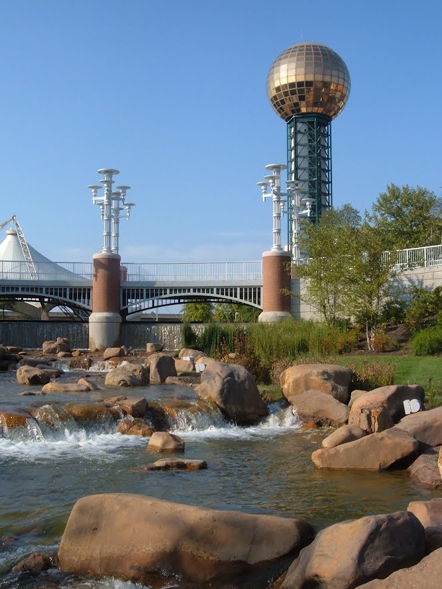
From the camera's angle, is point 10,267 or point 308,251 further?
point 10,267

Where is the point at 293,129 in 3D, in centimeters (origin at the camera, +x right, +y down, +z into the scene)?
(789, -1786, 7010)

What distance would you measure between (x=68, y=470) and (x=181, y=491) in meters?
2.50

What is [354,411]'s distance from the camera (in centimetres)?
1364

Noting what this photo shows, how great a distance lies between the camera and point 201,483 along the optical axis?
382 inches

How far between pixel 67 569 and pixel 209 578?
1439mm

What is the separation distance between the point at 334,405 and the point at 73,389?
7.81 metres

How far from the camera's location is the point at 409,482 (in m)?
9.72

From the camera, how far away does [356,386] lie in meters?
18.4

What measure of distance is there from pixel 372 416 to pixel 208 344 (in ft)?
48.8

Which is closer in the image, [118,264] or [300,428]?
[300,428]

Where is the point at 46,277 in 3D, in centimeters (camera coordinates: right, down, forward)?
(-1287, -122, 4734)

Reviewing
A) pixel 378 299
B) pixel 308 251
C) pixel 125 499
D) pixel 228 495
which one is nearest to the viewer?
pixel 125 499

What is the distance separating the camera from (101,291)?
43754 millimetres

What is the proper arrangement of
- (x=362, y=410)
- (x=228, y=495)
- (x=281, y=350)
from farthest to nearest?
1. (x=281, y=350)
2. (x=362, y=410)
3. (x=228, y=495)

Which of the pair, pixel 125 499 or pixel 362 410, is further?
pixel 362 410

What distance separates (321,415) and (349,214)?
137 feet

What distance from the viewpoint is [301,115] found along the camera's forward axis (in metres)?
69.6

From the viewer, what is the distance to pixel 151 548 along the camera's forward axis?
20.2 feet

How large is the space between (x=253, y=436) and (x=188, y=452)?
2398mm

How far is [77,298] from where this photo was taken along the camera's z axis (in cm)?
4636

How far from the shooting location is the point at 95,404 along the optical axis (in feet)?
49.6

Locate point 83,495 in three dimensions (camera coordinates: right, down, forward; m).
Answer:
(-1.94, 2.83, 8.99)
